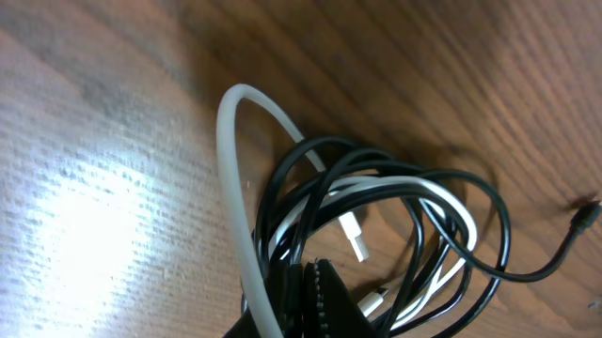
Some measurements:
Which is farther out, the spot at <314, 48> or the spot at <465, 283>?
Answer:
The spot at <465, 283>
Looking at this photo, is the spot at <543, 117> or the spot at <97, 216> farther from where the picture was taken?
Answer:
The spot at <543, 117>
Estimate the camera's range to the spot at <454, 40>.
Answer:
4.7 inches
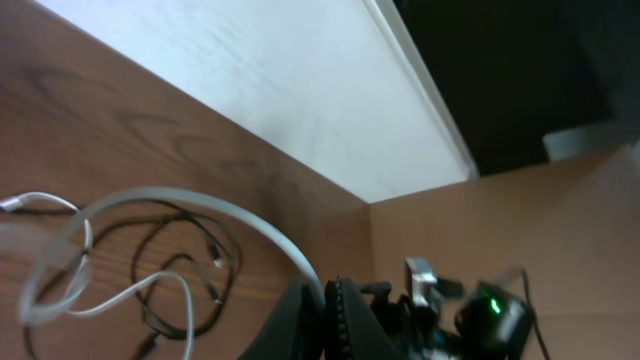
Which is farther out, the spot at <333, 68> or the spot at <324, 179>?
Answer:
The spot at <324, 179>
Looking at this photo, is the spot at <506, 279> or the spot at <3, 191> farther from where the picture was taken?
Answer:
The spot at <506, 279>
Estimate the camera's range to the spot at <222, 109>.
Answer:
25.6 inches
